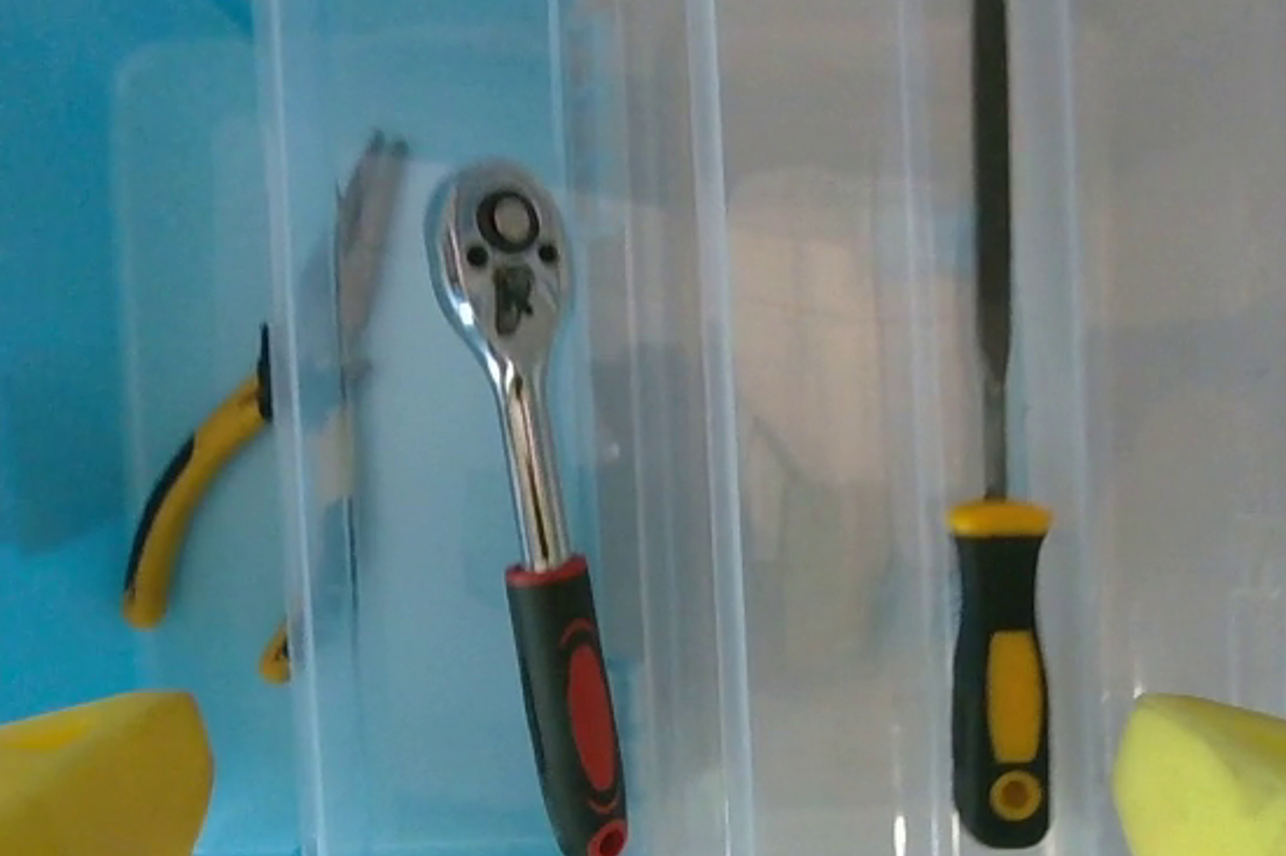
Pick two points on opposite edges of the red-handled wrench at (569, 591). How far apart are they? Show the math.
Physical span ≈ 14.6 cm
Opposite edges: (479, 165), (624, 847)
Span in pixels = √((624 − 479)² + (847 − 165)²) = 697 px
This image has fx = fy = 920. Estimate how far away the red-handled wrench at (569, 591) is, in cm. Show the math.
Distance = focal length × physical span ÷ span in pixels = 920 × 14.6 ÷ 697 = 19.3 cm
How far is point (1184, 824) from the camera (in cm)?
8.4
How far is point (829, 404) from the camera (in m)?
0.277
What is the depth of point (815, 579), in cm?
27.8
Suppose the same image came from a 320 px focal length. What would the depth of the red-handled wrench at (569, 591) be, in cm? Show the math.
Distance = focal length × physical span ÷ span in pixels = 320 × 14.6 ÷ 697 = 6.7 cm
